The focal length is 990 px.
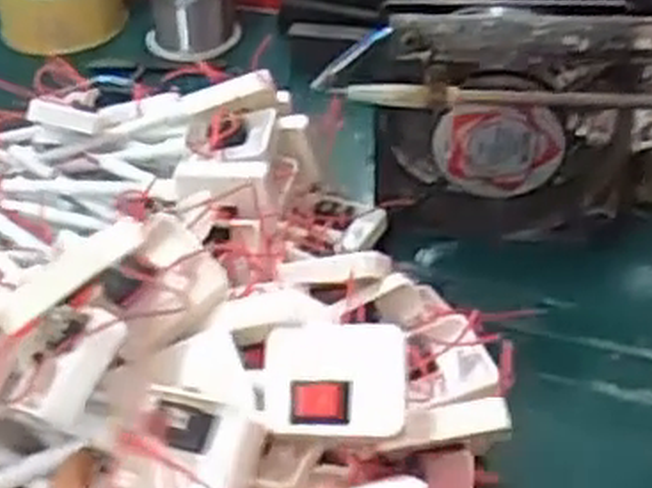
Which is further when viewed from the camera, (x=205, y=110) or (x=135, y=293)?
(x=205, y=110)

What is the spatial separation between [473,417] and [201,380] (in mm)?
96

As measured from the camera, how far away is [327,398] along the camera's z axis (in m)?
0.342

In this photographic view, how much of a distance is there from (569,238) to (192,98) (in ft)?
0.673

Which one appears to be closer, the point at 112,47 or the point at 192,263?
the point at 192,263

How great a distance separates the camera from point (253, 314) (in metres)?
0.361

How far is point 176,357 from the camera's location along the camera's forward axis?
356 mm

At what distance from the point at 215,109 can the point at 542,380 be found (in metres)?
0.200

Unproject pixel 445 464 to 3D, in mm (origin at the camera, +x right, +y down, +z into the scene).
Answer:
(42, 80, 385)

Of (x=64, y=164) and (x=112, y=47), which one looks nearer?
(x=64, y=164)

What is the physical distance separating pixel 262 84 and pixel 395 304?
0.444 feet

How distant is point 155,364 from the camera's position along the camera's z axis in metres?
0.355

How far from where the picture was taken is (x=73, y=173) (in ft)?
1.680

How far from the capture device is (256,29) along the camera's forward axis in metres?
0.710

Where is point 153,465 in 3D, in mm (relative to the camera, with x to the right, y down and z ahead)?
(-54, 69, 316)

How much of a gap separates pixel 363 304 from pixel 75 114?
0.592 feet

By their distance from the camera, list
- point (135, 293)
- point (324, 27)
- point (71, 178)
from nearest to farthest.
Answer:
point (135, 293), point (71, 178), point (324, 27)

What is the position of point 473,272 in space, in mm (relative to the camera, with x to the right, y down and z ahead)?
(72, 13, 515)

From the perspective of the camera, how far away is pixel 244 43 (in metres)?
0.700

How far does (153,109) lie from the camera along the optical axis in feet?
1.743

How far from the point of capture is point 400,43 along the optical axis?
284 millimetres

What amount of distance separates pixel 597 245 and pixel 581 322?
0.055 meters

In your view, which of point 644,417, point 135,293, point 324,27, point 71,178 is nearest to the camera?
point 135,293
